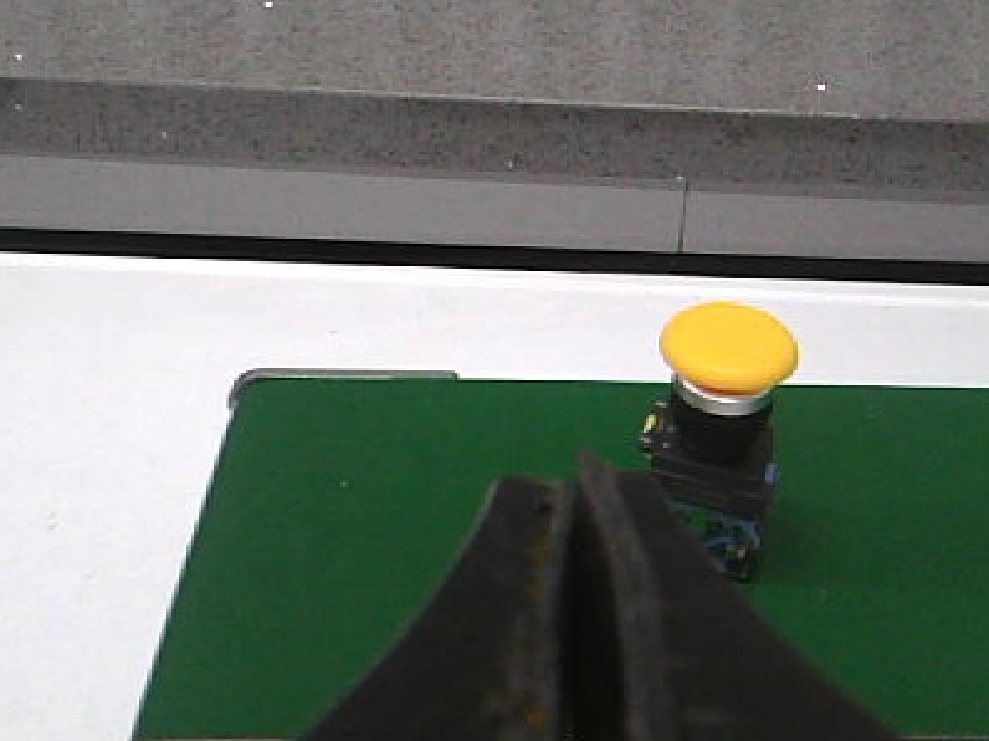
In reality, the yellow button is 3.6 centimeters wide.
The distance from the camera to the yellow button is 32.8 centimeters.
